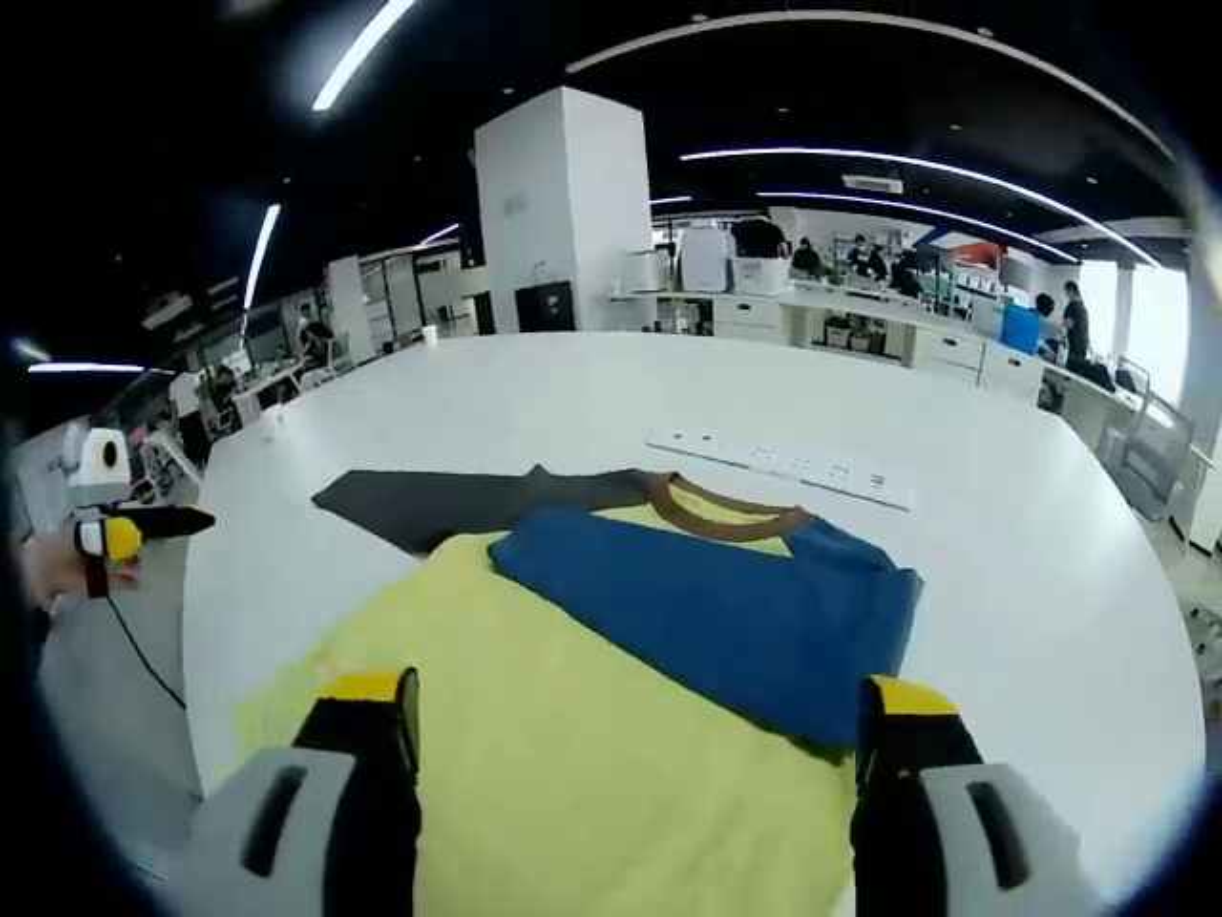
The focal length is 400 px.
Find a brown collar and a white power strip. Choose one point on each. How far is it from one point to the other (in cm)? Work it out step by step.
Brown collar: at (669, 507), depth ~ 34.4 cm
White power strip: at (846, 476), depth ~ 37.3 cm
Difference in the image plane ~ 19.1 cm
Depth difference = 37.3 - 34.4 = 2.9 cm
Total distance = sqrt(difference in the image plane**2 + depth difference**2) = sqrt(19.1**2 + 2.9**2) = 19.3 cm
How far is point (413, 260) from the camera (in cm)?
484.8
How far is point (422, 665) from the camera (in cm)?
21.5
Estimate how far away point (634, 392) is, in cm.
63.0
